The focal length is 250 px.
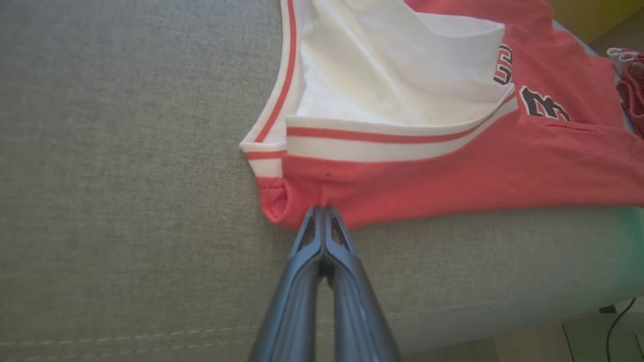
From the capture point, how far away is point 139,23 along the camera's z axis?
11.3 cm

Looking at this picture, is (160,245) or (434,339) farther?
(434,339)

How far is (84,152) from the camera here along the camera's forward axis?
9.3cm

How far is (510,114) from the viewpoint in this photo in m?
0.153

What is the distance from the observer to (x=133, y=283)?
93 millimetres

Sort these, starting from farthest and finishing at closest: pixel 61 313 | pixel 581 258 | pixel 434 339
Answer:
pixel 581 258, pixel 434 339, pixel 61 313

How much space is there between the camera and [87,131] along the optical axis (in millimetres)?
95

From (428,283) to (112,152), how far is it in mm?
171

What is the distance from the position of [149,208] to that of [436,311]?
0.163 m

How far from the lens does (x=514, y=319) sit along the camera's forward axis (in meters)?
0.181

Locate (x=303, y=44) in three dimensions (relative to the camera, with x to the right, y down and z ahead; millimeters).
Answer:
(-11, -82, 136)

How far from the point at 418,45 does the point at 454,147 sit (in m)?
0.063

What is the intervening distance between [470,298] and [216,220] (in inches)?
6.39

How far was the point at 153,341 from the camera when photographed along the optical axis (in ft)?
0.313

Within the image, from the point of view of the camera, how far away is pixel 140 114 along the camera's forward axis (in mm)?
103

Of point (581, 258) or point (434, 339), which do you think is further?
point (581, 258)

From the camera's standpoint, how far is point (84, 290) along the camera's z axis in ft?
0.286

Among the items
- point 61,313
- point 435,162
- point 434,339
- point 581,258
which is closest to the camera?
point 61,313

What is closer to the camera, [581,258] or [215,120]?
[215,120]

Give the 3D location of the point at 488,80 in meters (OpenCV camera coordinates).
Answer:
(0.099, -0.066, 0.142)

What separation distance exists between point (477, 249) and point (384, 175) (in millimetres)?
99

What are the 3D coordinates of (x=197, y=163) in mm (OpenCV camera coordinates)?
(-55, -12, 108)

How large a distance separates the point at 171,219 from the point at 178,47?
0.276ft
